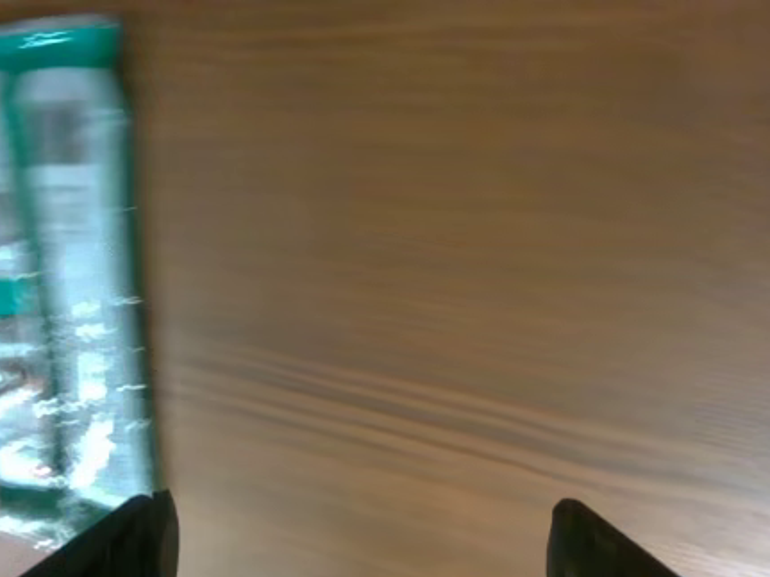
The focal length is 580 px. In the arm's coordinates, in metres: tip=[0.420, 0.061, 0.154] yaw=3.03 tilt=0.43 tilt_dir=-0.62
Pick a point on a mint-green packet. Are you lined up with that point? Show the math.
Mint-green packet: at (20, 117)
Going straight down, the gripper lands at: (495, 324)
Error right in the image ~ -0.242 m
Error up in the image ~ 0.090 m
Image right, in the arm's axes = (cos(yaw), sin(yaw)) = (cos(3.03), sin(3.03)) = (-0.994, 0.111)
Image up, in the arm's axes = (-sin(yaw), cos(yaw)) = (-0.111, -0.994)
Move = error right * image right + error up * image up = -0.242 * (-0.994, 0.111) + 0.090 * (-0.111, -0.994) = (0.231, -0.116) m
New position = tip + move = (0.420, 0.061) + (0.231, -0.116) = (0.651, -0.055) m
Length of the move = sqrt(0.231**2 + (-0.116)**2) = 0.258 m
Lined up (within 0.02 m)? 0.258 >= 0.02, so no
